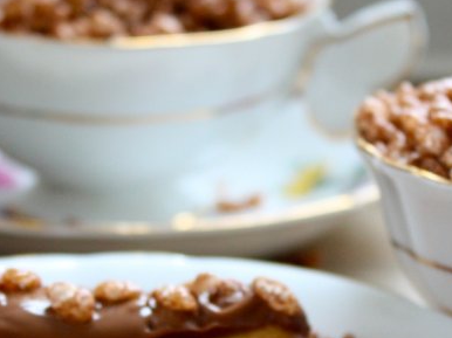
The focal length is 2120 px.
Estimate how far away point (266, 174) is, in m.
0.555
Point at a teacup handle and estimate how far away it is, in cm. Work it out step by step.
Position in the image: (361, 60)
Endpoints: (309, 111), (417, 2)
Size in the image = √((417 - 309)² + (111 - 2)²) = 153 px
Physical size ≈ 3.9 cm
Distance = focal length · physical size / size in the image = 2120 · 3.9 / 153 = 54.0 cm
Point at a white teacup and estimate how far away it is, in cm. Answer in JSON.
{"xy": [163, 85], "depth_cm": 50.7}
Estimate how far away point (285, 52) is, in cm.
52.3
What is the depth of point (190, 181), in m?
0.552
